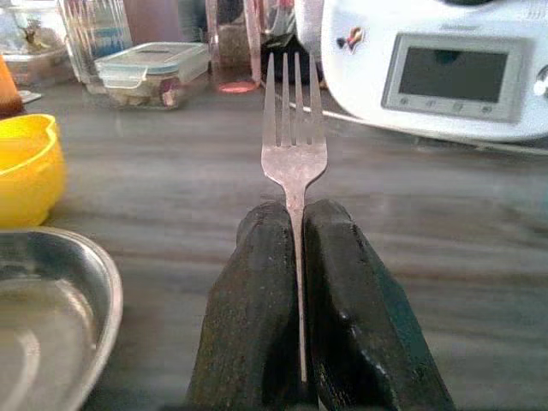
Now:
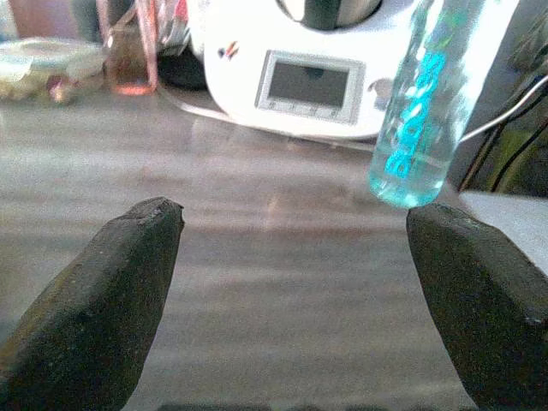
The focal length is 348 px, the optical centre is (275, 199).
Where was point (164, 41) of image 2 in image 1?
[268, 31]
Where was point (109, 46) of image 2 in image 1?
[214, 44]
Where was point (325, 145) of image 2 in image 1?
[469, 147]
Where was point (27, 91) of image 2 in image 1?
[142, 97]
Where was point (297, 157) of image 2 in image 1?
[438, 166]
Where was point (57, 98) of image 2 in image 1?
[169, 103]
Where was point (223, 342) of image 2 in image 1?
out of view
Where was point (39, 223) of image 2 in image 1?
[168, 254]
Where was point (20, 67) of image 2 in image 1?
[138, 73]
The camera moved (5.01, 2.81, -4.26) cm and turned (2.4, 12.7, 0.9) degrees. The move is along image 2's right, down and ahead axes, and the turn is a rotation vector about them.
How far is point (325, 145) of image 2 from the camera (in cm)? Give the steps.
Match in image 1: (469, 147)
Lens distortion: small
With the camera's turn undone = (469, 147) rotated by (-2.4, -12.7, -0.9) degrees = (376, 164)
Parallax in x = 376 − 325 = 51 px
Pixels from centre = 376 − 275 = 101 px
Depth = (focal length × move right − pixels from centre × move ahead) / parallax = (348 × 5.01 − 101 × (-4.26)) / 51 = (1743.48 − (-430.26)) / 51 = 2173.74 / 51 = 42.6 cm
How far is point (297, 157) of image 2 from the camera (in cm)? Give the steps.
Match in image 1: (438, 166)
Lens distortion: small
With the camera's turn undone = (438, 166) rotated by (-2.4, -12.7, -0.9) degrees = (351, 181)
Parallax in x = 351 − 297 = 54 px
Pixels from centre = 351 − 275 = 76 px
Depth = (focal length × move right − pixels from centre × move ahead) / parallax = (348 × 5.01 − 76 × (-4.26)) / 54 = (1743.48 − (-323.76)) / 54 = 2067.24 / 54 = 38.3 cm
